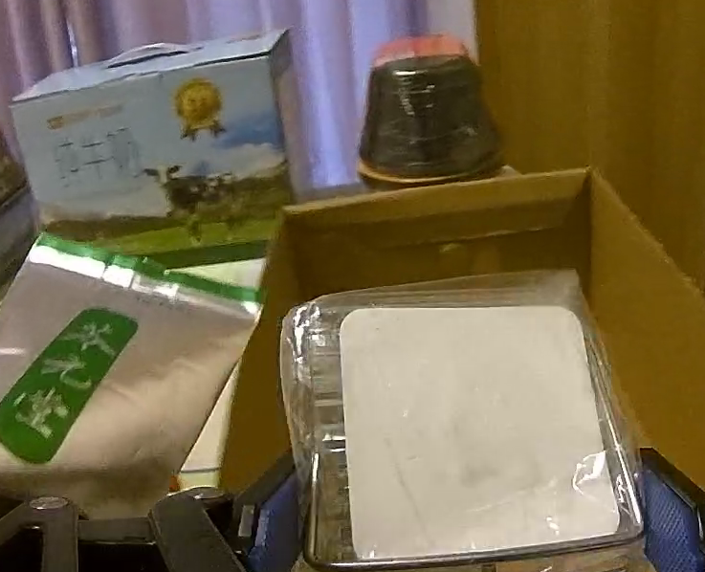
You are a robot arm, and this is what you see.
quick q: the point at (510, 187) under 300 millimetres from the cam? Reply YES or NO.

NO

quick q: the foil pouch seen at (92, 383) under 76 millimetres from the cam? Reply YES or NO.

NO

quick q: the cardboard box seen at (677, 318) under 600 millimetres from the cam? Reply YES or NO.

YES

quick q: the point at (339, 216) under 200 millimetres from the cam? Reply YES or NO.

NO

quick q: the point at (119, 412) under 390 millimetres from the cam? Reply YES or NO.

YES

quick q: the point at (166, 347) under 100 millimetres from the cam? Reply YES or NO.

NO

